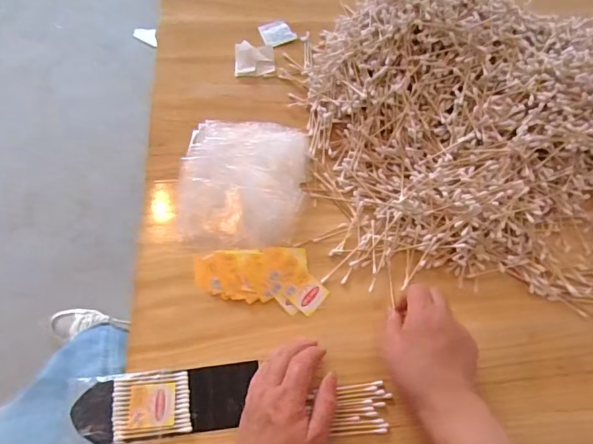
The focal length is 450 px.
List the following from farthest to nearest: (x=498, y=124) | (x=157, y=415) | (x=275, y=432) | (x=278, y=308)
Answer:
(x=498, y=124), (x=278, y=308), (x=157, y=415), (x=275, y=432)

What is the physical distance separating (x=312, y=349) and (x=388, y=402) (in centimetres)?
10.0

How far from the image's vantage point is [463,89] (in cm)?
56.8

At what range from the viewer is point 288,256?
51.5 centimetres

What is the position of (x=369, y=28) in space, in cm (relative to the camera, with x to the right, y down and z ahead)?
(9.6, -25.3, 59.2)

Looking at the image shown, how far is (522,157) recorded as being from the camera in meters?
0.542

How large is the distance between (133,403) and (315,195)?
0.306 meters

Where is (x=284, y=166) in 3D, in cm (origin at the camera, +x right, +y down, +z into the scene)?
(-1.5, -6.8, 55.8)

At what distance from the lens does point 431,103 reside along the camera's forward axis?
0.585 m

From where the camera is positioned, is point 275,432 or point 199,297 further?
point 199,297

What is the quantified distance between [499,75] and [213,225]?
404 mm

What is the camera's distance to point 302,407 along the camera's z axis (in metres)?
0.397

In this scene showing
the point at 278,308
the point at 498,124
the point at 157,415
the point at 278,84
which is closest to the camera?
the point at 157,415

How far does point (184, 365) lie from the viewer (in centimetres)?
46.2

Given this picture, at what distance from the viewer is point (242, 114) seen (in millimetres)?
636

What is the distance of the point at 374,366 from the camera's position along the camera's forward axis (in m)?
0.473

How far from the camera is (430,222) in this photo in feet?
1.737

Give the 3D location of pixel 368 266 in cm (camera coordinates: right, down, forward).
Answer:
(8.2, 5.1, 51.5)

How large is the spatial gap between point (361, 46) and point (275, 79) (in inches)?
5.21

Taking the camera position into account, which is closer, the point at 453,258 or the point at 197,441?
the point at 197,441

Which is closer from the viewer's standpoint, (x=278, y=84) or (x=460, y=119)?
(x=460, y=119)

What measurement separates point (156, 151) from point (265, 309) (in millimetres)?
265

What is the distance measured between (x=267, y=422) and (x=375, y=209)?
27.7 centimetres
